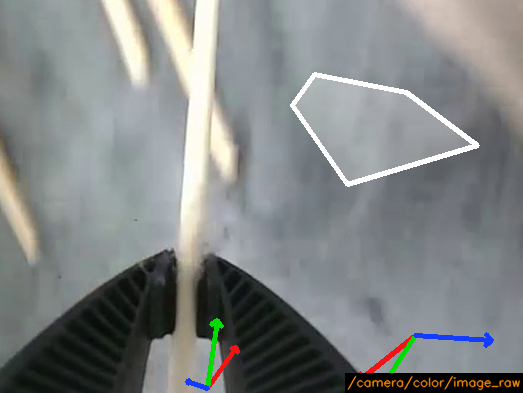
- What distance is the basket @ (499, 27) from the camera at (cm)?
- Roughly 15.9 cm from the viewpoint.
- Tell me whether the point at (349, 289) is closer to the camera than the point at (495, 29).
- no
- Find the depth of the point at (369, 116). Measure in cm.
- Roughly 16.7 cm from the viewpoint.
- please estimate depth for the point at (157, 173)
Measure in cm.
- Roughly 16.8 cm from the viewpoint.
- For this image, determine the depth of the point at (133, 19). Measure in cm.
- About 15.4 cm.
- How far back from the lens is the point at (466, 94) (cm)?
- 16.7 cm from the camera.
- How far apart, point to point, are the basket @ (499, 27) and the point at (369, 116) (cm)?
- Somewhere around 4.3 cm.
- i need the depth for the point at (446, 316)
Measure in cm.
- Close to 19.1 cm.
